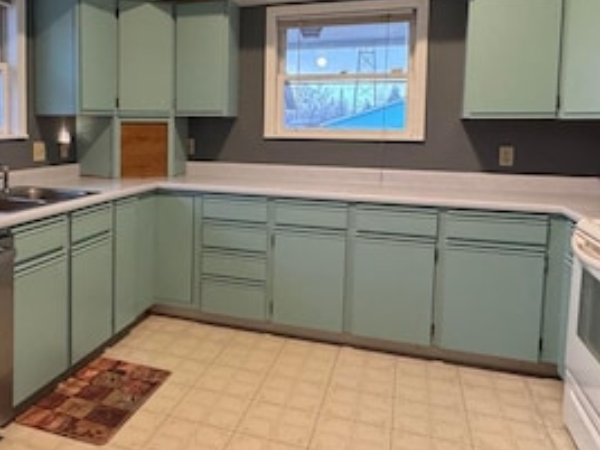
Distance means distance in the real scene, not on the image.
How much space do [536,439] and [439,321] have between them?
2.53 ft

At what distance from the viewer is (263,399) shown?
9.30 feet

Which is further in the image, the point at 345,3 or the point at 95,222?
the point at 345,3

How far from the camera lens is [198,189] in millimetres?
3523

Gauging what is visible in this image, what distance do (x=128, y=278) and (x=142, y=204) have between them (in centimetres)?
45

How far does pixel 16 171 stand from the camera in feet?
10.2

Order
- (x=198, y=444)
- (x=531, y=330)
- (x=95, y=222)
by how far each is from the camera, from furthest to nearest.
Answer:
(x=531, y=330)
(x=95, y=222)
(x=198, y=444)

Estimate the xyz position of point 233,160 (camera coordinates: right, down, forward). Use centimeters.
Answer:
(-50, -47, 407)

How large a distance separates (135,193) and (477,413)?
199cm

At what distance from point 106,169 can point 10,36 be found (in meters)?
1.03

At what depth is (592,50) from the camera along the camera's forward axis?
10.6 feet

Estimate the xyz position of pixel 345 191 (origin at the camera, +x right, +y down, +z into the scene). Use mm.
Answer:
(225, -220, 3694)

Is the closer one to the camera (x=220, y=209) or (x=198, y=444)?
(x=198, y=444)

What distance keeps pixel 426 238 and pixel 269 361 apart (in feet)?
3.49

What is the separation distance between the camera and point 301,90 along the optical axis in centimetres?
396

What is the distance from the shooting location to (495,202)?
3348mm

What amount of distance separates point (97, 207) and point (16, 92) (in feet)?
3.03

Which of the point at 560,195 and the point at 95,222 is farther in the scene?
the point at 560,195

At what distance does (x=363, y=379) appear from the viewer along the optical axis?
3.19 m

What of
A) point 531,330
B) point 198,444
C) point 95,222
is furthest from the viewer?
point 531,330

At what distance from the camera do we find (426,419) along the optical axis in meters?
2.85

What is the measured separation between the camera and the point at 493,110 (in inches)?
137

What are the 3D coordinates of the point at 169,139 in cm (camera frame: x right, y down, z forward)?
(-91, -58, 382)
